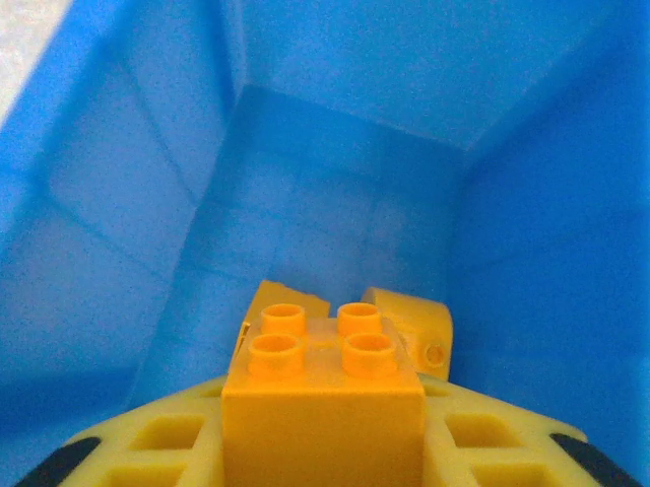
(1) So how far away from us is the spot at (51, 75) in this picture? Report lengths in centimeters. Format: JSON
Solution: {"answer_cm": 8.4}
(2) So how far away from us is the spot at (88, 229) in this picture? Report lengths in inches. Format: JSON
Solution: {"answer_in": 4.1}
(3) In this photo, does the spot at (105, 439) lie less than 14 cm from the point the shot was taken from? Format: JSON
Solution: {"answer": true}
